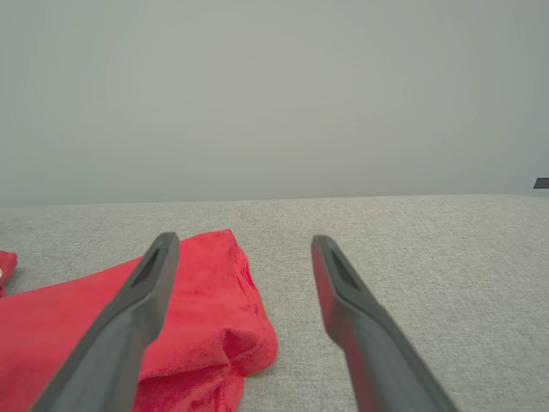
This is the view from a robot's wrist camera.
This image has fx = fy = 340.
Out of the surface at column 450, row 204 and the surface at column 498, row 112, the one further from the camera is the surface at column 498, row 112.
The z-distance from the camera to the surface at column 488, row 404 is 0.190 m.
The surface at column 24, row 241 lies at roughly 0.326 m from the camera.
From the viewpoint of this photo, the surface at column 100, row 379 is 0.059 m away.
